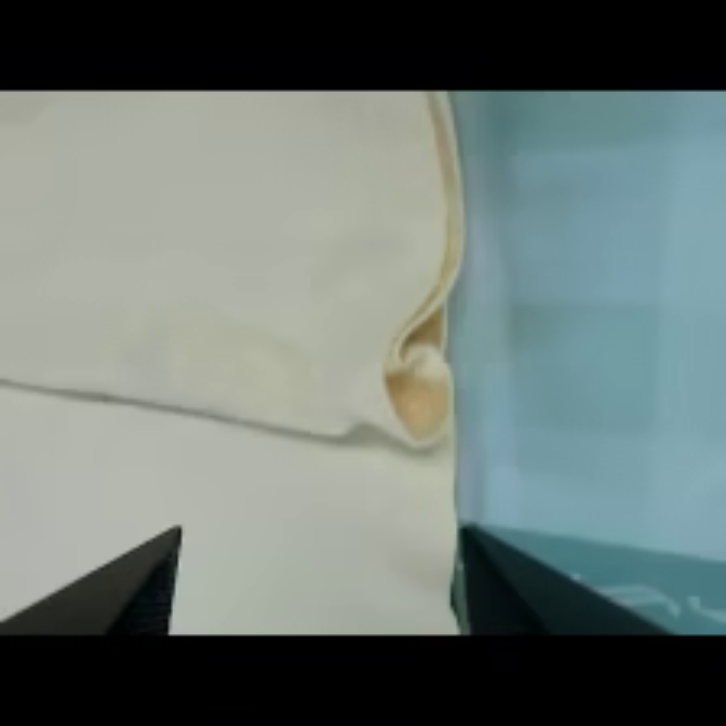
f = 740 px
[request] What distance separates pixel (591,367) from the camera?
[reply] Around 0.215 m.
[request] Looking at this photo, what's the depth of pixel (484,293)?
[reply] Around 0.220 m.
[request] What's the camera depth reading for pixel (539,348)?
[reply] Around 0.220 m.
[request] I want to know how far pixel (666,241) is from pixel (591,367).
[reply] Around 0.042 m.
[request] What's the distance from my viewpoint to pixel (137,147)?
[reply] Around 0.258 m.
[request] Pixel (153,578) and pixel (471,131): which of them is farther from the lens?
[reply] Pixel (471,131).
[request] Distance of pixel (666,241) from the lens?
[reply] Around 0.189 m.
